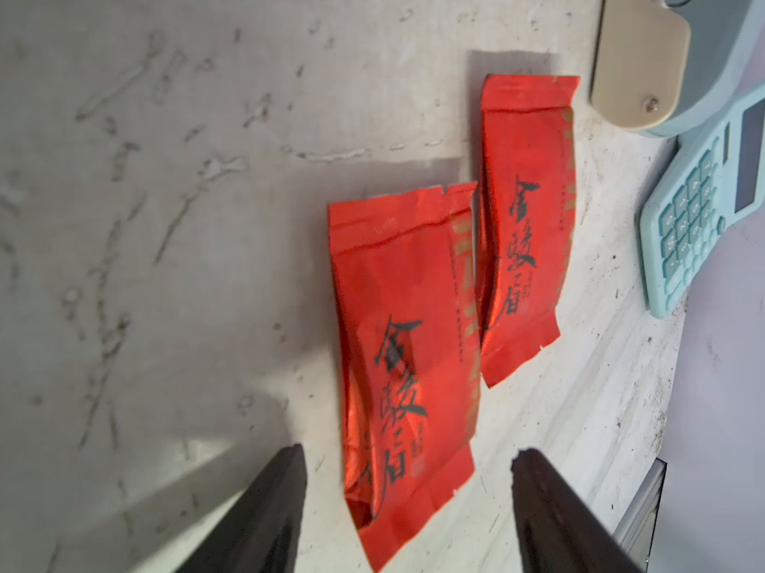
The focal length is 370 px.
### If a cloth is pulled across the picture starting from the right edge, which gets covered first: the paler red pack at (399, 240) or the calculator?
the calculator

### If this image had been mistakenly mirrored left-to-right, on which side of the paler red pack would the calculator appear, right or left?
left

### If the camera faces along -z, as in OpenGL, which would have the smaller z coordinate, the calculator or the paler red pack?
the calculator

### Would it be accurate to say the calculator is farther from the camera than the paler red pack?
yes

